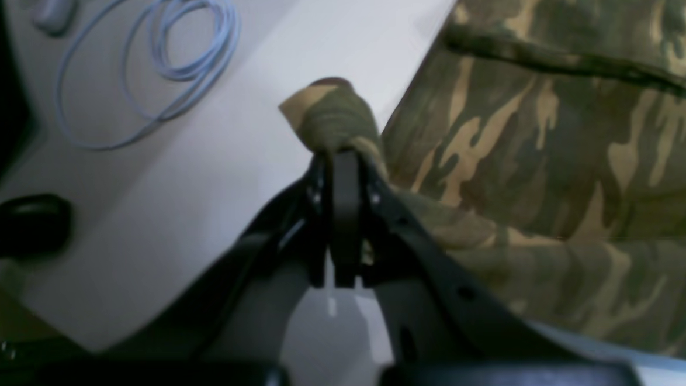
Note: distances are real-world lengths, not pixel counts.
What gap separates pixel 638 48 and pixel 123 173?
422 mm

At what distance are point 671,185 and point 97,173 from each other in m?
0.464

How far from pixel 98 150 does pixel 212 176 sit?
15.8 centimetres

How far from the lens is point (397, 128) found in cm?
22.7

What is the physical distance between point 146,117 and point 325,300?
0.820 ft

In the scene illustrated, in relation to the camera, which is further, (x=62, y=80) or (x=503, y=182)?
(x=62, y=80)

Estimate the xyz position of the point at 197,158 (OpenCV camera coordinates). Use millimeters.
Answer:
(-129, -30, 279)

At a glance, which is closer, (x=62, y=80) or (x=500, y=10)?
(x=500, y=10)

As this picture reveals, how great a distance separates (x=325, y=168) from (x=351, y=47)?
0.584ft

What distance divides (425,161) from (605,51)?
0.131 metres

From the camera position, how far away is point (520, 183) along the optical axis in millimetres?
205

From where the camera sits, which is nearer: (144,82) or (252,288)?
(252,288)

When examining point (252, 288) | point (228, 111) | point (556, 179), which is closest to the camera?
point (252, 288)

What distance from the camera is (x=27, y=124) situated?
361 mm

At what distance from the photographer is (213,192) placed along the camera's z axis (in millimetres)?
267

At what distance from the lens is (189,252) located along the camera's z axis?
0.265 m

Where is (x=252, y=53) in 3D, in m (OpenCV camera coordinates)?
(-0.080, -0.123, 0.278)

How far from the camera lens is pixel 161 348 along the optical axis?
0.050m

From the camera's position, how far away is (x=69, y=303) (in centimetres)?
30.4

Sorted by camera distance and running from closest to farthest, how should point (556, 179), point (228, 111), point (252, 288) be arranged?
point (252, 288), point (556, 179), point (228, 111)

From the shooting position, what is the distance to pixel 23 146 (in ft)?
1.197

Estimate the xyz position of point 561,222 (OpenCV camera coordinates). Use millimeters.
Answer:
(136, 18, 198)

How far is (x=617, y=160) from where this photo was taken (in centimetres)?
19.3
